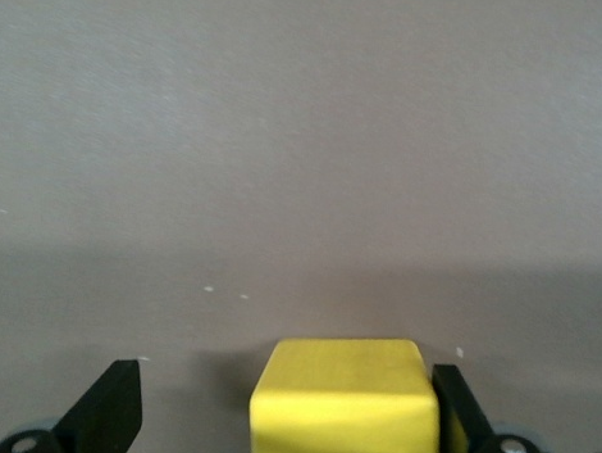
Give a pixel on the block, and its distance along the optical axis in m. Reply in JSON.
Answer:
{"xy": [343, 412], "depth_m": 0.127}

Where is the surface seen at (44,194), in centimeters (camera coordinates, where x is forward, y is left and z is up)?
(18.3, 9.3, 1.2)

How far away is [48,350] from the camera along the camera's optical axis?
18.8 cm

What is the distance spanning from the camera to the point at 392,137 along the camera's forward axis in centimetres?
16.7

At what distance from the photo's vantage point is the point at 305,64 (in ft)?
0.55

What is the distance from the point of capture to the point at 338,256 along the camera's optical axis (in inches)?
6.81

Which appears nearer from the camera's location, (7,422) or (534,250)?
(534,250)

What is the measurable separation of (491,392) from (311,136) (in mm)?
108

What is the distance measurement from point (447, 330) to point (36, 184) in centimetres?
15.6

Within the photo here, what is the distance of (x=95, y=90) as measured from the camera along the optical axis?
0.583 feet

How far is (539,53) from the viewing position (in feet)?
0.52

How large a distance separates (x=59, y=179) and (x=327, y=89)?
102 mm

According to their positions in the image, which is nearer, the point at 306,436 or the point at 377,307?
the point at 306,436

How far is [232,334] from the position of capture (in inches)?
7.07

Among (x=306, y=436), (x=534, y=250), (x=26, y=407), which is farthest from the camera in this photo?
(x=26, y=407)

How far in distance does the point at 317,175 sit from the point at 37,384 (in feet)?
0.42

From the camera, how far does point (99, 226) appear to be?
0.18 m

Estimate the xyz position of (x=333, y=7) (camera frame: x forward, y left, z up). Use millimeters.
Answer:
(166, -11, 76)
